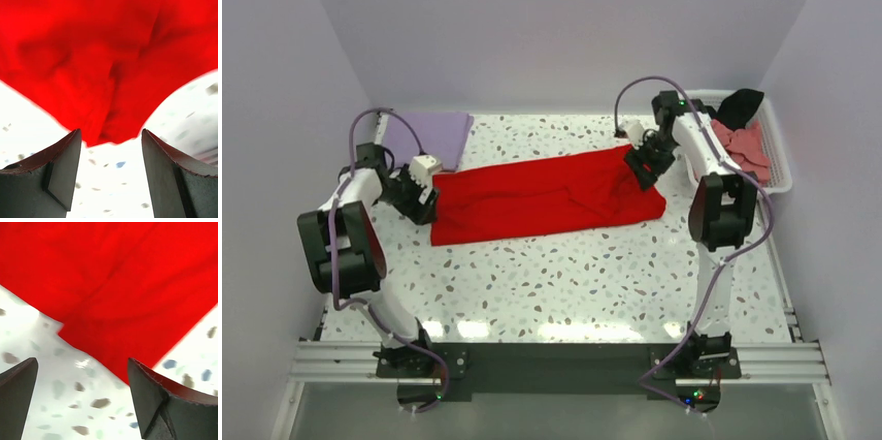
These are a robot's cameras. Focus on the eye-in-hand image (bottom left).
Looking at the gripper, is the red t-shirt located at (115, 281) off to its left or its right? Right.
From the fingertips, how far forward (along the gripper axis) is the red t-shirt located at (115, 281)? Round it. 7 centimeters.
